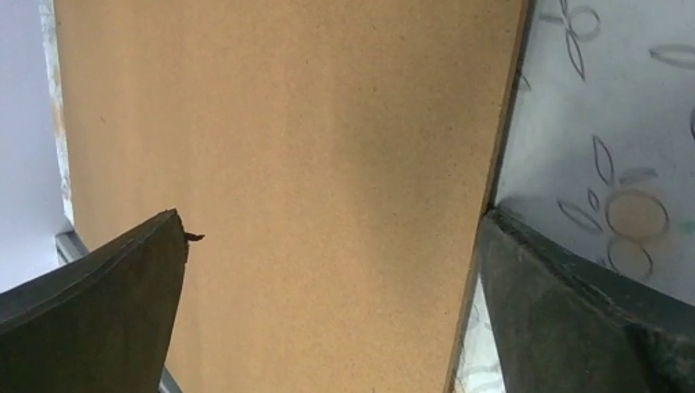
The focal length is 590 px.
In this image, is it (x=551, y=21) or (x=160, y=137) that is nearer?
(x=551, y=21)

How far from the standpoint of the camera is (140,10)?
0.989ft

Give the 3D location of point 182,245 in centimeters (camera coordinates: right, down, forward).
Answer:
(-4.2, 1.2, 14.8)

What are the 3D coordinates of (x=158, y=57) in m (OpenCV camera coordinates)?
(-0.097, -0.071, 0.293)

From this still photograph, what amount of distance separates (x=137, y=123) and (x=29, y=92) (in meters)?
0.286

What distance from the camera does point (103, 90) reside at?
375 millimetres

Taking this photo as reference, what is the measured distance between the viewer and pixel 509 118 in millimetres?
140

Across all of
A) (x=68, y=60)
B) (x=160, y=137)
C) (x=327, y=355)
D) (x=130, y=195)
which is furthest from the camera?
(x=68, y=60)

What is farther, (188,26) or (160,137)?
(160,137)

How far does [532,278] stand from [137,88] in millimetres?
275

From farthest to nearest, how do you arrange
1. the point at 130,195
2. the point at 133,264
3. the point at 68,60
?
the point at 68,60 → the point at 130,195 → the point at 133,264

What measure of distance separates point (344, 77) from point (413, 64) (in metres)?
0.030

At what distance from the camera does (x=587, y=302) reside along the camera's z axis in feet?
0.289

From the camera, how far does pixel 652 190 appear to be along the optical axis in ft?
0.389

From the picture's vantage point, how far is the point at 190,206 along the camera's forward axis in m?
0.297

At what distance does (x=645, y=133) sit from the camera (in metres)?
0.117

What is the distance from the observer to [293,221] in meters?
0.222

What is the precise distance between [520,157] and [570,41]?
3.0 cm

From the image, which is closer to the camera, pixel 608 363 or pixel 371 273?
pixel 608 363

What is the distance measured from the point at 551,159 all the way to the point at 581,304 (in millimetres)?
53

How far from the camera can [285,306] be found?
0.789 feet

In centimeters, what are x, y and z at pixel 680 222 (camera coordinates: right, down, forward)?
(6.5, 0.5, 11.6)

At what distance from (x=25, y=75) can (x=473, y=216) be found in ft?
1.731
